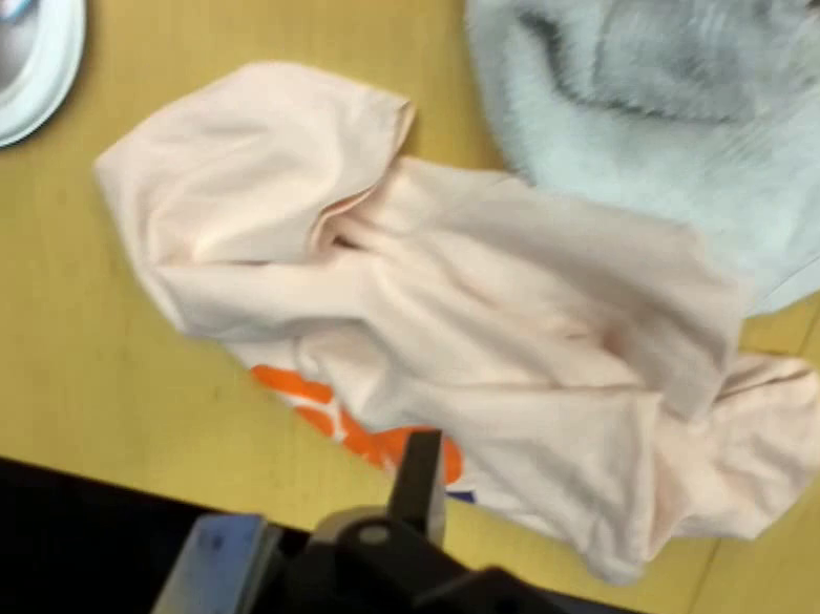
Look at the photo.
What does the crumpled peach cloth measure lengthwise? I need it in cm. About 36.1 cm, I think.
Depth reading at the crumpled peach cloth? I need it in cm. About 35.6 cm from the camera.
